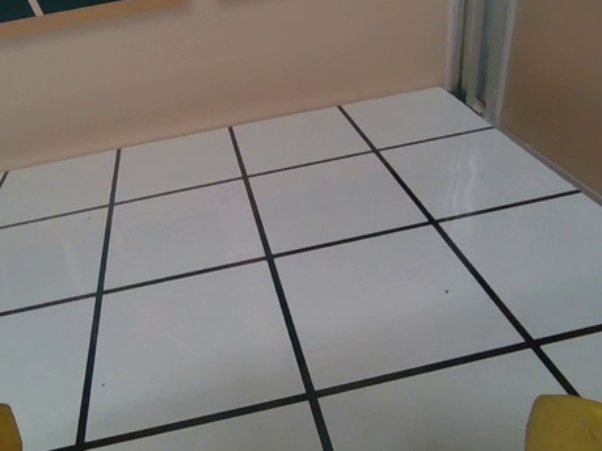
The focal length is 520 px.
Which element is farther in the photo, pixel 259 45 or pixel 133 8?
pixel 259 45

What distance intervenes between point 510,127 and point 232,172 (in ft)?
0.896

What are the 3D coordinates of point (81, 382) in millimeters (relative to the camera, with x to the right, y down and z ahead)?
(-103, 74, 234)

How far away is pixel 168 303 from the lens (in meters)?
0.275

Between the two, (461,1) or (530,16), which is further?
(461,1)

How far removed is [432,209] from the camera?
1.071 ft

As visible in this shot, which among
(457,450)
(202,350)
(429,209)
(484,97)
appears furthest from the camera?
(484,97)

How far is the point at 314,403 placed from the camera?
0.710 ft

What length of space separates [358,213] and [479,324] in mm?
111

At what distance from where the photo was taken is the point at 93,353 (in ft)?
0.817

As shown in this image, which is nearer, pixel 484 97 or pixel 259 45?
pixel 259 45

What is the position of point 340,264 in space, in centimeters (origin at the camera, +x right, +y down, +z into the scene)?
(2.1, 2.2, 29.1)

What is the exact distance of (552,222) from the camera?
306mm

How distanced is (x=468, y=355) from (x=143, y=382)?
0.146 metres

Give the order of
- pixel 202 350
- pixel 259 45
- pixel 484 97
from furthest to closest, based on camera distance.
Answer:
pixel 484 97 > pixel 259 45 > pixel 202 350

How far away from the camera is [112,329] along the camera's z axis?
26.2cm

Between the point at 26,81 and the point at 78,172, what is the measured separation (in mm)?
100

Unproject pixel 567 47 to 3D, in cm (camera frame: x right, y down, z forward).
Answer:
(20.1, -13.5, 41.1)

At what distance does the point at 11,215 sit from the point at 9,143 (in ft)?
0.406

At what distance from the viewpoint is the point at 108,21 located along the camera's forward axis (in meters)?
0.429

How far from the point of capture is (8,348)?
25.6cm

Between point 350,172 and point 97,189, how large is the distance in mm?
193

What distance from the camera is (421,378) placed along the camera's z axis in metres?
0.223
